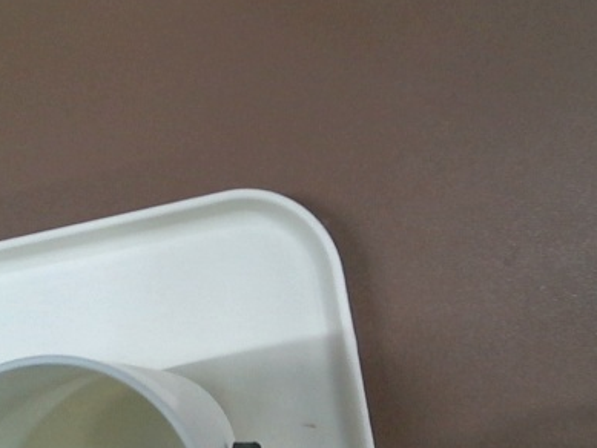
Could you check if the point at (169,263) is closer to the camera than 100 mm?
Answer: no
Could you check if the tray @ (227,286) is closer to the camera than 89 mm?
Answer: no
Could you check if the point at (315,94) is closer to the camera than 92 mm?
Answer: no
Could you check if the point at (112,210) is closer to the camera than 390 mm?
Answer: yes
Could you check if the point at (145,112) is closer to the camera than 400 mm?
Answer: yes
